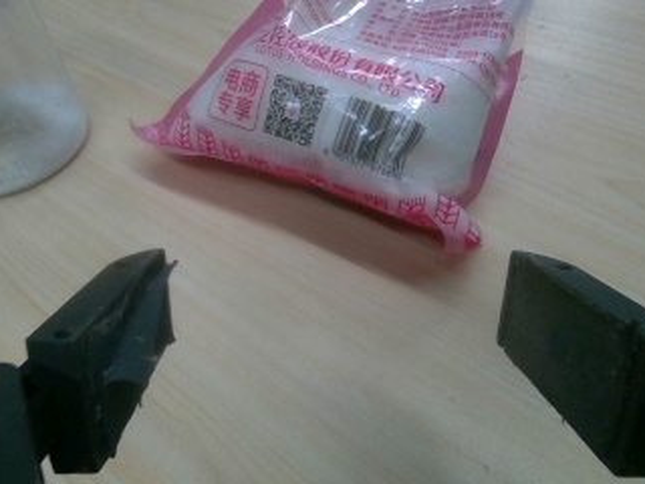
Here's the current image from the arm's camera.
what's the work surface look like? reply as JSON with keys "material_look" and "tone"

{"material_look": "wood grain", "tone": "light"}

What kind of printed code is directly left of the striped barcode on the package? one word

QR

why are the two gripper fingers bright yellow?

They aren't yellow, both gripper fingers are black or very dark.

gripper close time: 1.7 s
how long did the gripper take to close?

1.7 s

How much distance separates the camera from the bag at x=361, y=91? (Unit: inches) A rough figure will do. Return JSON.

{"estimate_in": 6}

